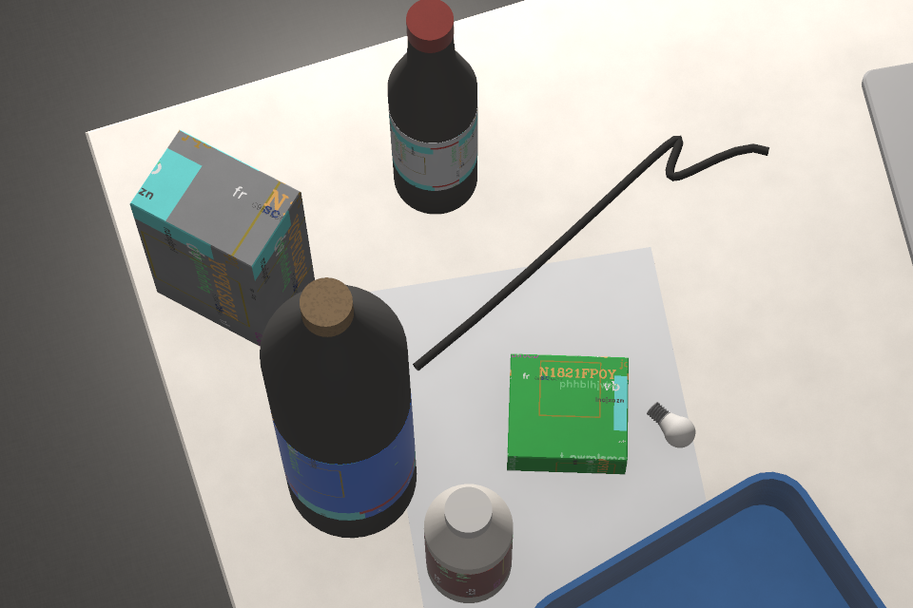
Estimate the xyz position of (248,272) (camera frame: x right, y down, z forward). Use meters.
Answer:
(-0.134, -0.020, 1.591)

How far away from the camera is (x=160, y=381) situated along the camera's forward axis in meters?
2.70

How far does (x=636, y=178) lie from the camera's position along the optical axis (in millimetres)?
1762

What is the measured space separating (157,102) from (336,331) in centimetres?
147.4

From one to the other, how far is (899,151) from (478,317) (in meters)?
0.32

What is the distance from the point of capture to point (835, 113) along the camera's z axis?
178.5 cm

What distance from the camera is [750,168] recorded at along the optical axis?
1769 mm

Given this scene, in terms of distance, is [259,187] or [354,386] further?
[259,187]

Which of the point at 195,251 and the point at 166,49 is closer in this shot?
the point at 195,251

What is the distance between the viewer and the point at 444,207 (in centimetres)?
174.8

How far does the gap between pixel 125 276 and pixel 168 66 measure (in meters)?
0.27

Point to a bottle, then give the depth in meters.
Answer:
(341,407), 1.444 meters

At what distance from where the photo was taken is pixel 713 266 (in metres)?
1.74

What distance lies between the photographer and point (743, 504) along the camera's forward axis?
1.66m

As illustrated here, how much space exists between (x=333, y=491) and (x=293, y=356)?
0.17 m

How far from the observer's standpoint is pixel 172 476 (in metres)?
2.65

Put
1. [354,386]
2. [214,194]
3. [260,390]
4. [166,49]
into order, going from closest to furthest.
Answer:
[354,386] → [214,194] → [260,390] → [166,49]

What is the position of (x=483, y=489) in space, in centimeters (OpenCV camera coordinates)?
(1.7, 11.9, 158.8)
